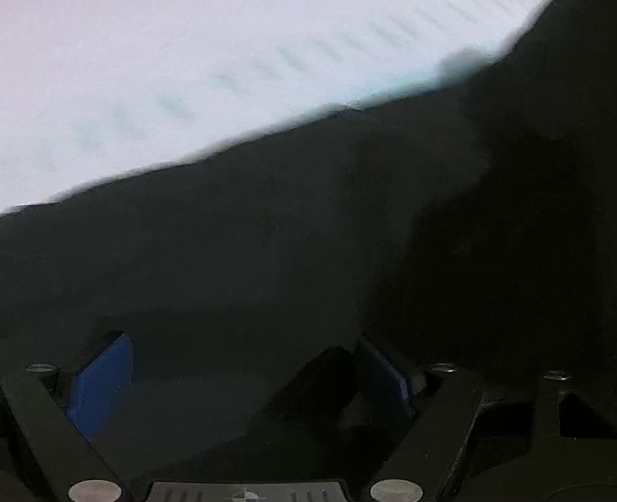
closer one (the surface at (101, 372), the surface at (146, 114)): the surface at (101, 372)
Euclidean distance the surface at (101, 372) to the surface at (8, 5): 268 mm
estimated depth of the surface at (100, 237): 167 mm
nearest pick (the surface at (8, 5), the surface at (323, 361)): the surface at (323, 361)
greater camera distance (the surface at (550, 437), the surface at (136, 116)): the surface at (136, 116)
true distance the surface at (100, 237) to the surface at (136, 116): 73 mm
